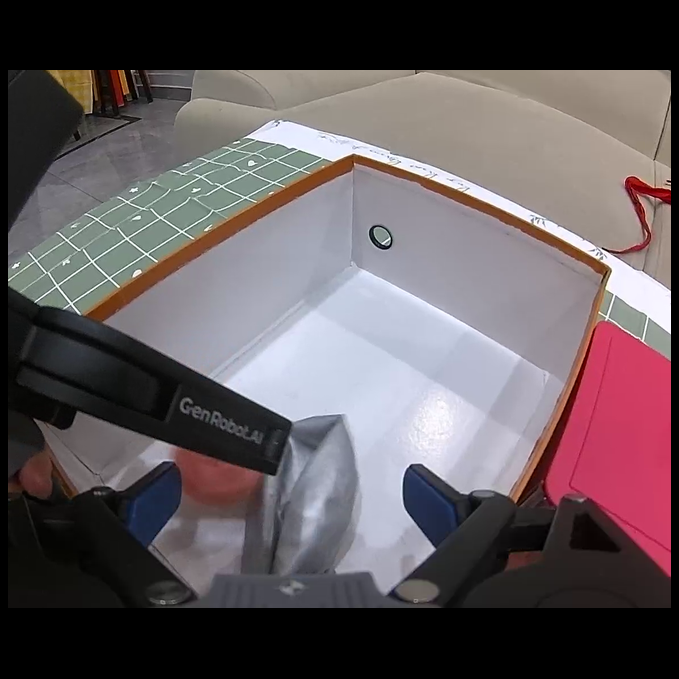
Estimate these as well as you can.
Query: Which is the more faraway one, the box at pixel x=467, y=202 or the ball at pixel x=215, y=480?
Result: box
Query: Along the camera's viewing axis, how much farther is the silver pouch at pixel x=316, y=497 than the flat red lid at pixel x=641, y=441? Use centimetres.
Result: 5.8
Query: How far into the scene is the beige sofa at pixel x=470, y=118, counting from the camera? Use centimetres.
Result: 72.9
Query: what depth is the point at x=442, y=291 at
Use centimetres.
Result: 33.9
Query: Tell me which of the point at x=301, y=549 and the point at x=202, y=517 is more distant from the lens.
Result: point at x=202, y=517
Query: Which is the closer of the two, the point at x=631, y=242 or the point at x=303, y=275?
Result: point at x=303, y=275
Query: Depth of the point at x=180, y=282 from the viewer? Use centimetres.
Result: 23.4
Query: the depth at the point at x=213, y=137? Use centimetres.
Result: 81.5
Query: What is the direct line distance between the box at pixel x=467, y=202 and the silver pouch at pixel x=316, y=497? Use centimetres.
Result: 21.2
